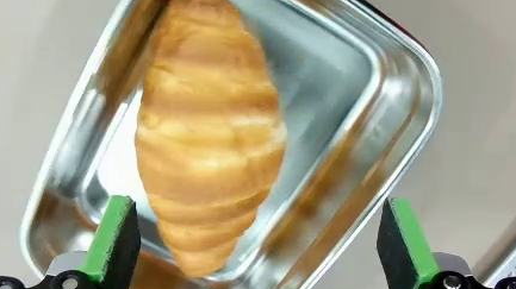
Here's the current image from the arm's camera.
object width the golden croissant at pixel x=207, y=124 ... 7 cm
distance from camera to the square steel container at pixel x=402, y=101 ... 18 cm
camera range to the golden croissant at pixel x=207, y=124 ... 17 cm
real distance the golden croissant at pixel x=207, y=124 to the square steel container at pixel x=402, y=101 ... 8 cm
